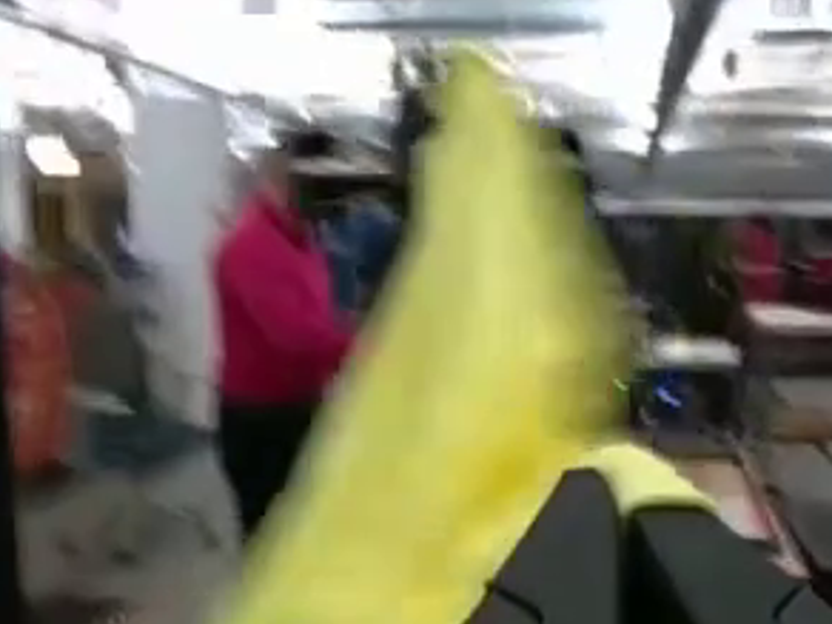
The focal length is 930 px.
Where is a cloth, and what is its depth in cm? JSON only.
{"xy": [274, 306], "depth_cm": 232.9}
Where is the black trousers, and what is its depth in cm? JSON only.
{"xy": [263, 434], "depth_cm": 244.7}
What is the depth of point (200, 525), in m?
4.131
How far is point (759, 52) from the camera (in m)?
4.930
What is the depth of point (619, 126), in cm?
503.4
